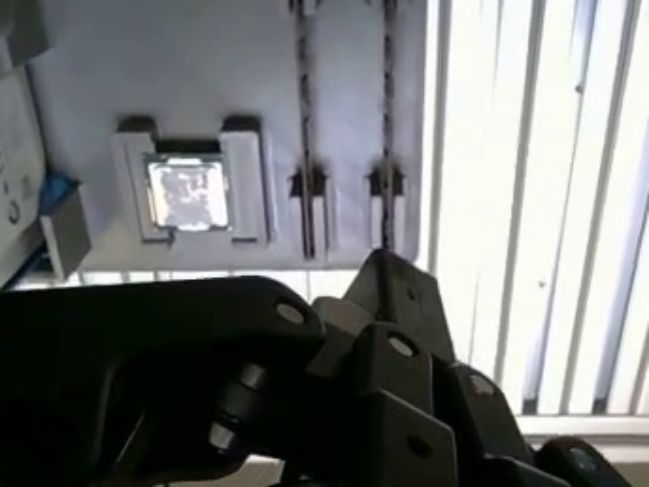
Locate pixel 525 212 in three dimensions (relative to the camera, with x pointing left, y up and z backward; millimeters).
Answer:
(-97, 15, -361)

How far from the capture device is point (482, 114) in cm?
34.1

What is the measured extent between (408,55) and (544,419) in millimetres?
220

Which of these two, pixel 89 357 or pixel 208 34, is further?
pixel 208 34

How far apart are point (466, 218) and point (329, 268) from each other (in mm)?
72

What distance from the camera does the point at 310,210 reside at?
340 mm

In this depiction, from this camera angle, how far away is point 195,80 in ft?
1.10

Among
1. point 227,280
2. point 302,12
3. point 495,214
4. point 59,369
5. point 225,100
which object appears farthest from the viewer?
point 495,214

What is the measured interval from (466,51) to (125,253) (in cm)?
18.7

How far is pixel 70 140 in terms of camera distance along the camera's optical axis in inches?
13.75

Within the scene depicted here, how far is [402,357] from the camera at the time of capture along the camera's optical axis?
11.5 centimetres

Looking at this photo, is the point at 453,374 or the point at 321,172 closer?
the point at 453,374

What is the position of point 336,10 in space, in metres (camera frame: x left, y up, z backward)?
(-0.005, 0.095, -0.319)

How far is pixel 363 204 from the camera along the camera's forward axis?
1.162 feet

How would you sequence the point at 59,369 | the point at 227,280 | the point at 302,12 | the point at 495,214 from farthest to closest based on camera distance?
the point at 495,214
the point at 302,12
the point at 227,280
the point at 59,369

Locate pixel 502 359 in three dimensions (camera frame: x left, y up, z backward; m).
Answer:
(-0.097, -0.063, -0.399)

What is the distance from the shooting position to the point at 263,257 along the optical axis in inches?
14.55

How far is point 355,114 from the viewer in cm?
33.7

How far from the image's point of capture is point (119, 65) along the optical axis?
0.33 meters

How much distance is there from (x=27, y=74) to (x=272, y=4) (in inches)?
4.38

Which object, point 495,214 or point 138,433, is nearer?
point 138,433

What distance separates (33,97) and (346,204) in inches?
5.75

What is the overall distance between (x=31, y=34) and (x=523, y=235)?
0.24 meters
